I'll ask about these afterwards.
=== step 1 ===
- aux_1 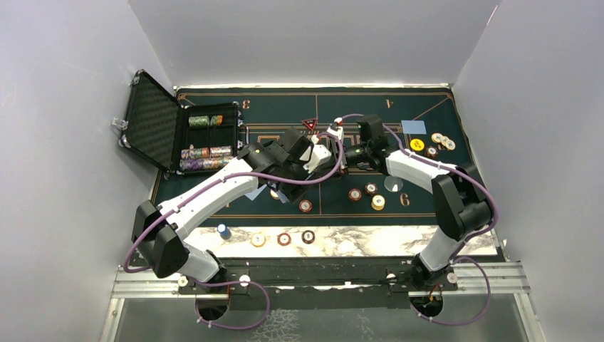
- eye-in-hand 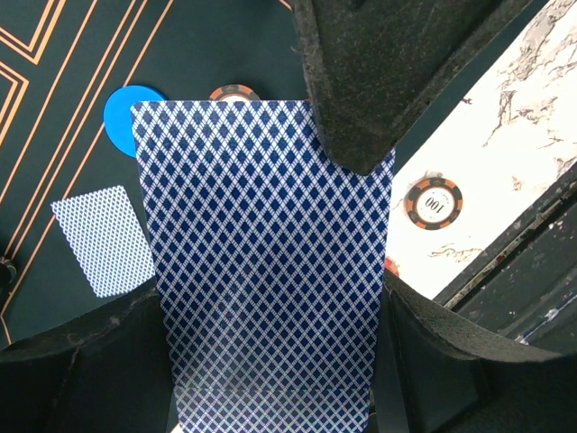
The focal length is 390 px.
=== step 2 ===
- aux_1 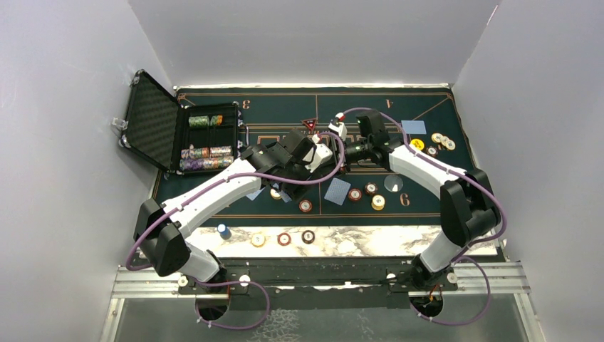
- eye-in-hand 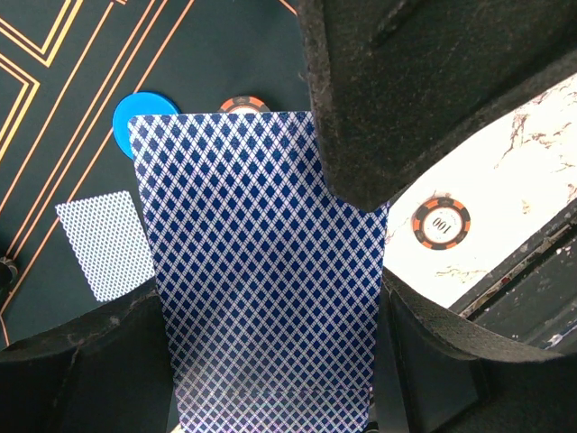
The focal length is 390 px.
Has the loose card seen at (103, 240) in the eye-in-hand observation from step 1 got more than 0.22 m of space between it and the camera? Yes.
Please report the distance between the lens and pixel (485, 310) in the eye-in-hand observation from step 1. 0.322 m.
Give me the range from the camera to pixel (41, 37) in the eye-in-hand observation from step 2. 0.260 m.
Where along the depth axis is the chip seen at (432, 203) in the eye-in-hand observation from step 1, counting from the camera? 0.280 m.
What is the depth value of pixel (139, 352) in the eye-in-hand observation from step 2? 0.094 m.
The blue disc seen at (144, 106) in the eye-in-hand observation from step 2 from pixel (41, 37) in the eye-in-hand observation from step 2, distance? 0.080 m.
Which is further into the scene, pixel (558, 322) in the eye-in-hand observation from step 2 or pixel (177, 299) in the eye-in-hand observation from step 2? Pixel (558, 322) in the eye-in-hand observation from step 2.
